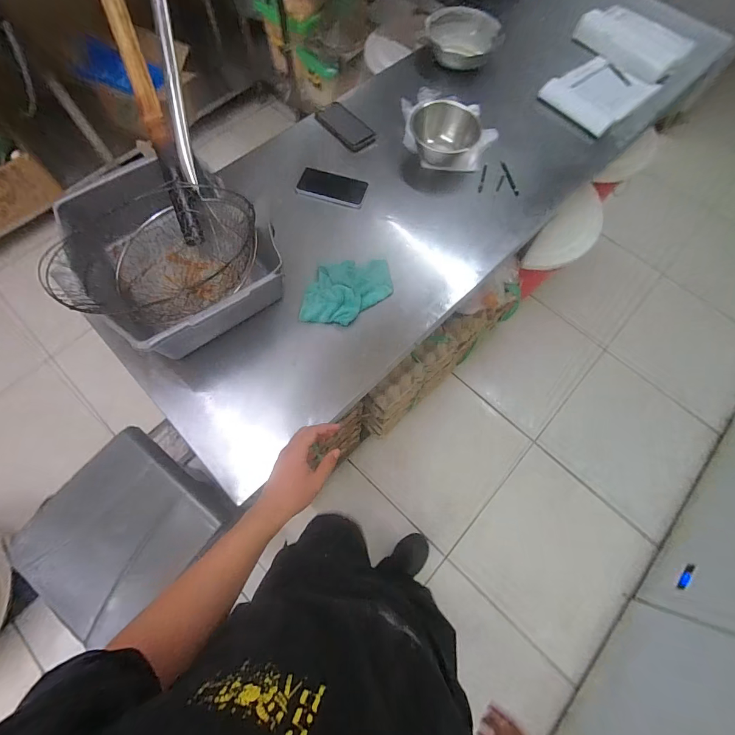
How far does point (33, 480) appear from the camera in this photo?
61.04 inches

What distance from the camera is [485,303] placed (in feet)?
3.338

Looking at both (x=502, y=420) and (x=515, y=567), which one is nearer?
(x=515, y=567)

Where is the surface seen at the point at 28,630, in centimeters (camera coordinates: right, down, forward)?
(-116.3, 90.3, 120.7)

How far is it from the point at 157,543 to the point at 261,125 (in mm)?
2469

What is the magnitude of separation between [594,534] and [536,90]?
154.6 cm

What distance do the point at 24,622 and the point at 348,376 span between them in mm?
1520

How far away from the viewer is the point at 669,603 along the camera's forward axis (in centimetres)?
117.2

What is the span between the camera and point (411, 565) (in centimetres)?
130.3

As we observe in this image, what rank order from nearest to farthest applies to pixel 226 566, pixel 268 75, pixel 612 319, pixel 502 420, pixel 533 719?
pixel 226 566, pixel 533 719, pixel 502 420, pixel 612 319, pixel 268 75

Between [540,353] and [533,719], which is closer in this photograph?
[533,719]

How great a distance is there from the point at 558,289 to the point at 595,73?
980 millimetres

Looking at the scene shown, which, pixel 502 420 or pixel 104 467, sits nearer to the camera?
pixel 104 467

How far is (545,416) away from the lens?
5.278ft

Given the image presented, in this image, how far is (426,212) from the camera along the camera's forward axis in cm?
87.1

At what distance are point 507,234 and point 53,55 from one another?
1.965 meters

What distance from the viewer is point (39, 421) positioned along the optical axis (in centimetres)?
160.2

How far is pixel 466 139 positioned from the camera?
2.865 feet

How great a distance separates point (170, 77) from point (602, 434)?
1932 mm

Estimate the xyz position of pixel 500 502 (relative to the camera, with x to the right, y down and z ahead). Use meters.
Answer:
(0.545, 0.555, 1.441)

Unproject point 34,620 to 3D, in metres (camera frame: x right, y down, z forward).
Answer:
(-1.158, 0.883, 1.226)

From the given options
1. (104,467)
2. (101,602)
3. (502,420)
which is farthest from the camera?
(502,420)

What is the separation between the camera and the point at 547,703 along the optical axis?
1.090 m
